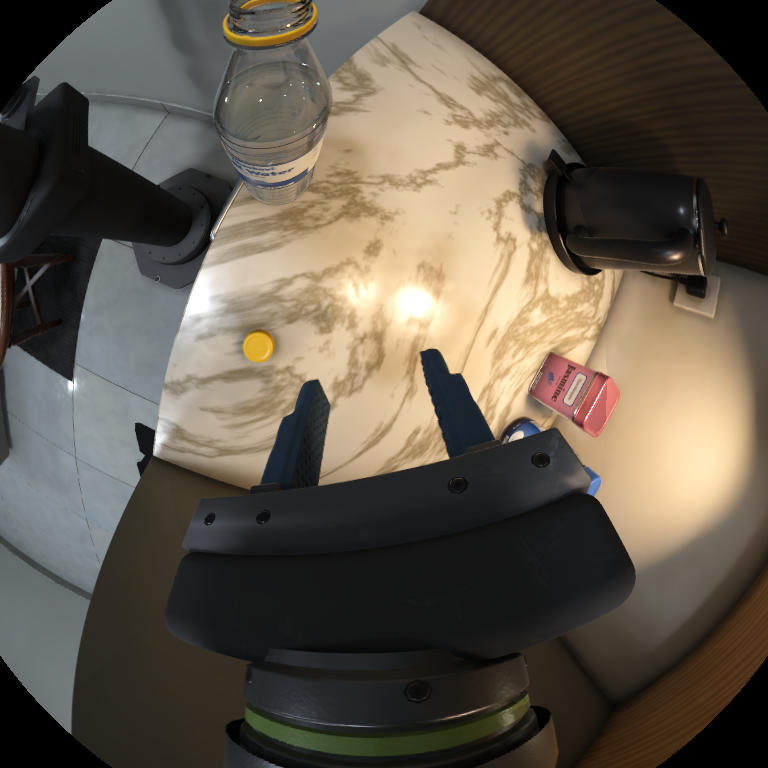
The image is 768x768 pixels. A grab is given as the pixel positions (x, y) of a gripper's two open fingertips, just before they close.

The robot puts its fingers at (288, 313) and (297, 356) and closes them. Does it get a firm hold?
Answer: No

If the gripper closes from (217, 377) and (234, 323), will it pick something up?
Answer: No

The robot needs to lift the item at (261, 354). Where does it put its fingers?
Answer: [[236, 333], [282, 354]]

